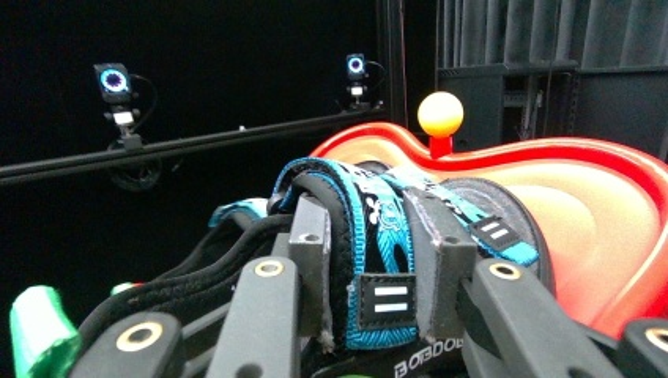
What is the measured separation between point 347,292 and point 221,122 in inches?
45.11

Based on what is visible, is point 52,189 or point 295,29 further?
point 295,29

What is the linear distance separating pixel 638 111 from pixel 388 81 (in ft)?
2.95

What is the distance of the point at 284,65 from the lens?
48.20 inches

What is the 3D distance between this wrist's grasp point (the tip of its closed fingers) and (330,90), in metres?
1.30

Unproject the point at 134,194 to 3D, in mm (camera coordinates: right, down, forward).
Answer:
(-601, 18, 1030)

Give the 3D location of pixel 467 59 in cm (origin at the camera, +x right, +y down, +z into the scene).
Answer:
(83.0, -80.6, 211.8)

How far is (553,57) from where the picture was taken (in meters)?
1.74

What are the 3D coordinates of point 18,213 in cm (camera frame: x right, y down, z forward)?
(-82.3, 6.5, 88.8)

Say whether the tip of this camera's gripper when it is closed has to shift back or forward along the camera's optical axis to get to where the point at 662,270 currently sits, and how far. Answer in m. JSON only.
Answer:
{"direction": "forward", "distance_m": 0.036}

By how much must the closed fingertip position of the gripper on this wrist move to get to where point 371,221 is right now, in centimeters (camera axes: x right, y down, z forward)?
(0.1, 0.2, -1.8)

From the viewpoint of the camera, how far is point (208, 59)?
1.08 metres

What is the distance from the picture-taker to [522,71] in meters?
1.39

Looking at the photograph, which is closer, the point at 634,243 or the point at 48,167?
the point at 634,243

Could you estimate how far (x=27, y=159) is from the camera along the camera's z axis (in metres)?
0.90

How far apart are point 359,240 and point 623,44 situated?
80.21 inches

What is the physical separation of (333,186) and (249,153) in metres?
1.14

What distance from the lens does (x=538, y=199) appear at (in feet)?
0.67

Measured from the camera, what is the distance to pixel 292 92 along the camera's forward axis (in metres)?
1.26

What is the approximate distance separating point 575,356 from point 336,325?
0.05 metres

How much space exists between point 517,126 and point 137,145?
5.507 feet

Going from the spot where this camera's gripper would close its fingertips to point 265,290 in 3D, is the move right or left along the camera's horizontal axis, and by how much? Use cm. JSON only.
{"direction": "left", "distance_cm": 2.2}

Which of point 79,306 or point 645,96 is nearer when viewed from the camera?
point 79,306

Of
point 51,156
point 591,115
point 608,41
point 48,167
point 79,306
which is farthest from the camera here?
point 608,41

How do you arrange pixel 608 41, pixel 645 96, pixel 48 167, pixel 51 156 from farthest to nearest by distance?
pixel 608 41 > pixel 645 96 > pixel 51 156 > pixel 48 167

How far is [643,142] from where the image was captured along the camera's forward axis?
1.20 meters

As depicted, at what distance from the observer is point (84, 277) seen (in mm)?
1009
